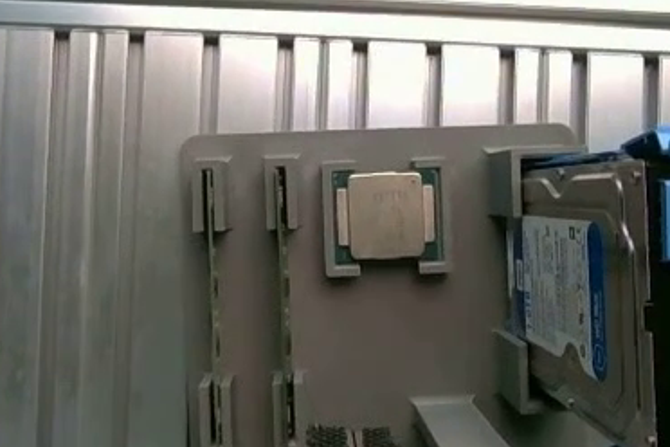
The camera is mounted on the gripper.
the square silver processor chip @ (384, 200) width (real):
3.8 centimetres
